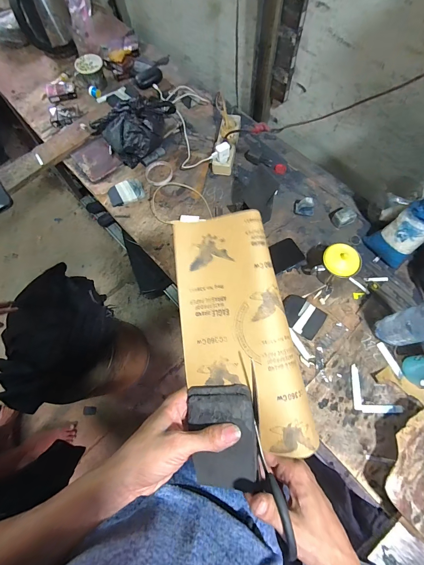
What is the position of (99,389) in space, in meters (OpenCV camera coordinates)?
(-0.446, 0.424, 1.078)

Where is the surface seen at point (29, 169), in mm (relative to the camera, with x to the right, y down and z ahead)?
(-559, -347, 832)

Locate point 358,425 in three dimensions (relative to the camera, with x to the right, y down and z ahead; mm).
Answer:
(318, 310, 588)

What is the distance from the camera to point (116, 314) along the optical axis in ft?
5.115

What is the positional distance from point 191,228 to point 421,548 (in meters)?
0.672

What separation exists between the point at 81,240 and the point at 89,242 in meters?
0.057

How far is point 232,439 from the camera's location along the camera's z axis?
0.276 m

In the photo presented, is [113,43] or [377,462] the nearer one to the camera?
[377,462]

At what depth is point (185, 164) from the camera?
2.719 feet

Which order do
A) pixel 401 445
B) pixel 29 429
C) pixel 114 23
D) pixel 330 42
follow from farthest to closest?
pixel 29 429
pixel 114 23
pixel 330 42
pixel 401 445

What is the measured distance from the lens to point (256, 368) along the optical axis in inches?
11.86

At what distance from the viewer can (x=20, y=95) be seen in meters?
0.974

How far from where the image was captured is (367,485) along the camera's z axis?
1.821ft

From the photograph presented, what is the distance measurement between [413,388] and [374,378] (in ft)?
0.304

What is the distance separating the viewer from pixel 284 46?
0.728 meters

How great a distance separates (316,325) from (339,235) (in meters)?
0.272

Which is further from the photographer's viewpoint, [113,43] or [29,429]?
[29,429]

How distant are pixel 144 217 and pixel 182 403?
596 millimetres

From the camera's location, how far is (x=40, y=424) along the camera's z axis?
58.47 inches

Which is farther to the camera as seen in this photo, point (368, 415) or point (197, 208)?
point (197, 208)

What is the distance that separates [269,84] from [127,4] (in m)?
0.825

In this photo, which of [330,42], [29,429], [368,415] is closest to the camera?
[368,415]

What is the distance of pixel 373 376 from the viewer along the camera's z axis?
61.5 centimetres
